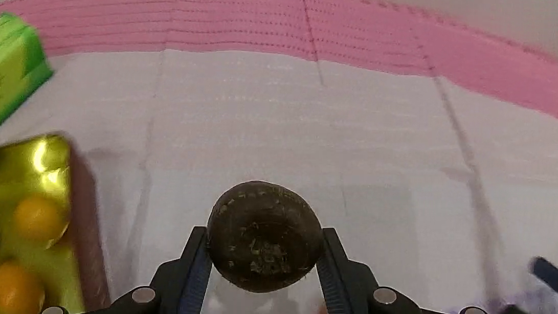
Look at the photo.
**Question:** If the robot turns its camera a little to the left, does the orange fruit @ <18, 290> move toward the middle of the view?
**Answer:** yes

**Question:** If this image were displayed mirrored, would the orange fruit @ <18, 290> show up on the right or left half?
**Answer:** right

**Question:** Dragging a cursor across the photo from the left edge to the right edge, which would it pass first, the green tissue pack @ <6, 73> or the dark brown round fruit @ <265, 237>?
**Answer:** the green tissue pack

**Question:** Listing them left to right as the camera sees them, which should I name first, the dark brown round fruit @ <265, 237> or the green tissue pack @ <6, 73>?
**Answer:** the green tissue pack

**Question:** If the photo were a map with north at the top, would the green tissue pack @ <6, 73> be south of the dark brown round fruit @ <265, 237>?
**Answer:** no

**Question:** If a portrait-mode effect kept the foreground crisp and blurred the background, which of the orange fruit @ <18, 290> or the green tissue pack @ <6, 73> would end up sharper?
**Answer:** the orange fruit

